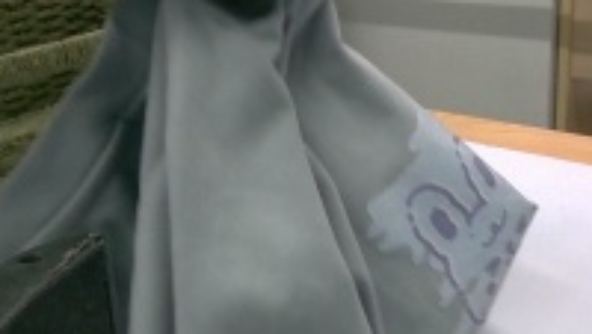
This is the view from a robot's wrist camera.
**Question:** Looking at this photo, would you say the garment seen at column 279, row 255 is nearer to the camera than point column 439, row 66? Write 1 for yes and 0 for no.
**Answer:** 1

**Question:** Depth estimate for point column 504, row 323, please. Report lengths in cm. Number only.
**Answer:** 29.4

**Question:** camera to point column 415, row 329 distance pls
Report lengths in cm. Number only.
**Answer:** 22.2

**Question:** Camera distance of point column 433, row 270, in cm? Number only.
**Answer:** 22.3

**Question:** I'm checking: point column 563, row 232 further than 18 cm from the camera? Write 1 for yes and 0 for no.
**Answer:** 1

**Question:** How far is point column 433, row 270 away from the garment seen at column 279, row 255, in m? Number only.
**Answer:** 0.073

